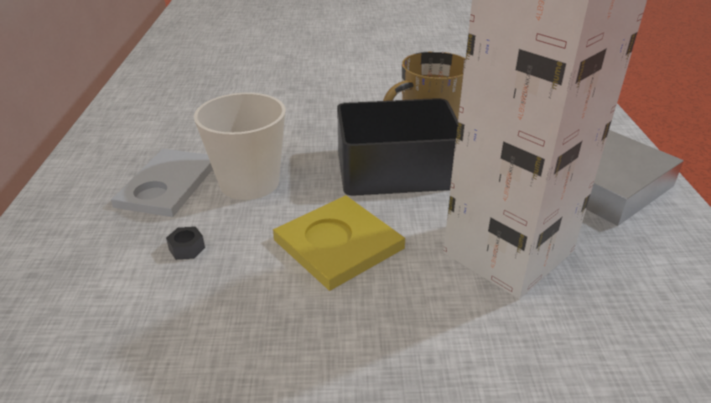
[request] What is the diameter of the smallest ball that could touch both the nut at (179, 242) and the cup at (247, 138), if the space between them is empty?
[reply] about 5.8 cm
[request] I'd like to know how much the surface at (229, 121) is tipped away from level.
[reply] about 80°
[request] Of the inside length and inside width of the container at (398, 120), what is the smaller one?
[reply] about 8.0 cm
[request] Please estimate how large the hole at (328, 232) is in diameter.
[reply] about 3.9 cm
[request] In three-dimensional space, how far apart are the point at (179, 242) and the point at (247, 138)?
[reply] about 10.3 cm
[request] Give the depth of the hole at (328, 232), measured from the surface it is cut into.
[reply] about 0.4 cm
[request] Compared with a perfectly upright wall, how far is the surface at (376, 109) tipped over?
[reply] about 0°
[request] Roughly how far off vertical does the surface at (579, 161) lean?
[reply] about 0°
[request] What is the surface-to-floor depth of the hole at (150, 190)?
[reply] about 0.8 cm
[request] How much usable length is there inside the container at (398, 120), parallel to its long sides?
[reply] about 10.6 cm
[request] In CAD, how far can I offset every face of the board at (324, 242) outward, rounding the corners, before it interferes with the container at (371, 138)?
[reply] about 1.6 cm
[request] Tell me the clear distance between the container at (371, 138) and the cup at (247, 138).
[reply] about 5.1 cm
